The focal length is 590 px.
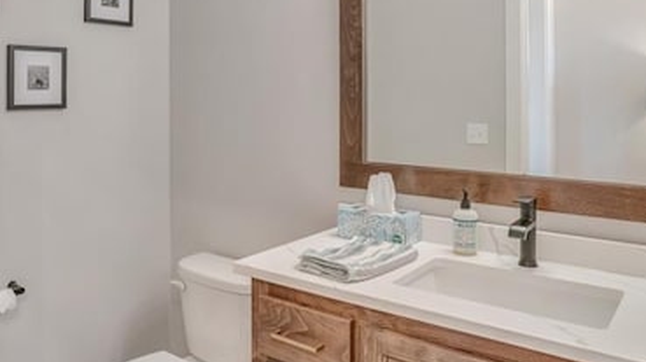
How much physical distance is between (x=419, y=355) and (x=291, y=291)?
33 cm

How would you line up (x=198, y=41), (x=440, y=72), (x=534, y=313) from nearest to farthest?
(x=534, y=313) < (x=440, y=72) < (x=198, y=41)

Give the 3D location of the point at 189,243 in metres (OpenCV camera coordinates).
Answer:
(-0.56, 0.26, 2.40)

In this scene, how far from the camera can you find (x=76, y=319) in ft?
6.92

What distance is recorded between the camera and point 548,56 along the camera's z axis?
64.8 inches

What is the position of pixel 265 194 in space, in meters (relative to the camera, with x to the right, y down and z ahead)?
(-0.22, 0.05, 2.16)

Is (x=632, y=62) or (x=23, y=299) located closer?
(x=632, y=62)

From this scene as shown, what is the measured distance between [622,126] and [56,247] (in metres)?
1.79

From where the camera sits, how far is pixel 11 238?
6.15ft

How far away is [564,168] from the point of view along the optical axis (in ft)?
5.35

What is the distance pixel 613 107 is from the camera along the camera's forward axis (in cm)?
157

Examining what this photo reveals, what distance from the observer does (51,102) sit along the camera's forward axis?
1.94 m

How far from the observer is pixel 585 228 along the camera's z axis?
5.26 ft

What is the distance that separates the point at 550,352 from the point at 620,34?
0.85 m

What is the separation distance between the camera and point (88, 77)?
207 cm

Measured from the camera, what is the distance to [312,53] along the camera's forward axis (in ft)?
6.56

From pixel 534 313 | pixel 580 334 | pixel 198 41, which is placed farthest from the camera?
pixel 198 41

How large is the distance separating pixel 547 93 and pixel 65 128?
1562 millimetres

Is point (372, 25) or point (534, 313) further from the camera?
point (372, 25)

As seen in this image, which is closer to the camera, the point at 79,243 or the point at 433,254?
the point at 433,254

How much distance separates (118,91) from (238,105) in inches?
19.0

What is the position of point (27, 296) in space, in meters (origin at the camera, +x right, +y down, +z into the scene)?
(-1.03, 0.41, 1.94)

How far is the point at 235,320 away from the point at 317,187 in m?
0.54
